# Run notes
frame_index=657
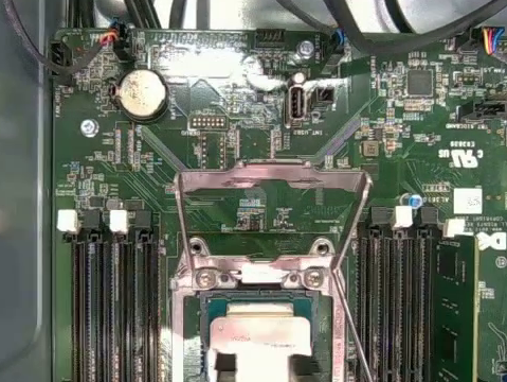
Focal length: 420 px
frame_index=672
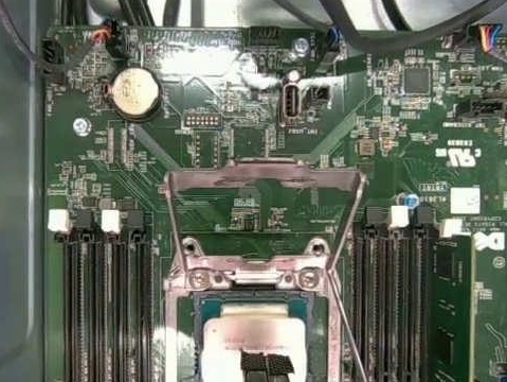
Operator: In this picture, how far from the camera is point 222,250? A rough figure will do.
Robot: 182 mm
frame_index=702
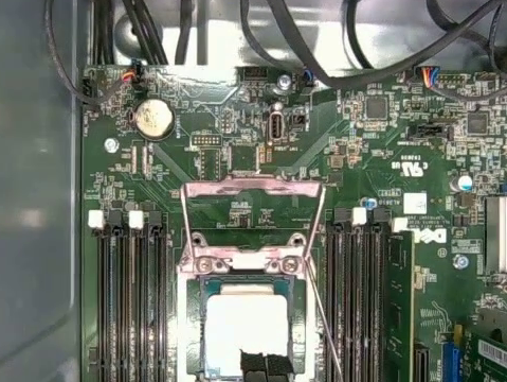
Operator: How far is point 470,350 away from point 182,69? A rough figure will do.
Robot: 216 mm
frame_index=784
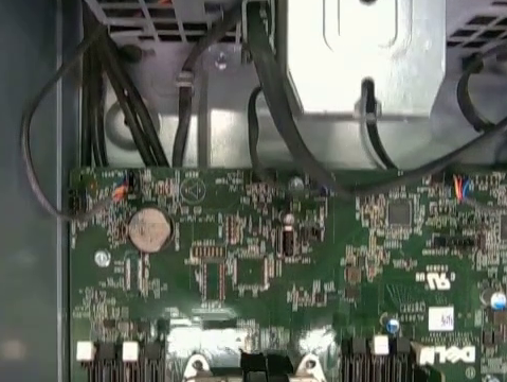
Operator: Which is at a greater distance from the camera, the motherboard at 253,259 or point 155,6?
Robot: the motherboard at 253,259
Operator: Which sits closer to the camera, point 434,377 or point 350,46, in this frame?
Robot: point 350,46
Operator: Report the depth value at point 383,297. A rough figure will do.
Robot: 212 mm
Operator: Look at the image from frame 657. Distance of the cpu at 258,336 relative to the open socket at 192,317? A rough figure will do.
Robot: 31 mm
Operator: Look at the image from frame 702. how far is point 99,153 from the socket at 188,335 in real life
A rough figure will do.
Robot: 112 mm
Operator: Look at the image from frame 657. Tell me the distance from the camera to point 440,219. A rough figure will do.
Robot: 191 mm
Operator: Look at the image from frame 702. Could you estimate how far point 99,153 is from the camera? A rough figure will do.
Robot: 231 mm
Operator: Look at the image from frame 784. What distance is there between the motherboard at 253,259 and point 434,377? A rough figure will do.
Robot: 97 mm
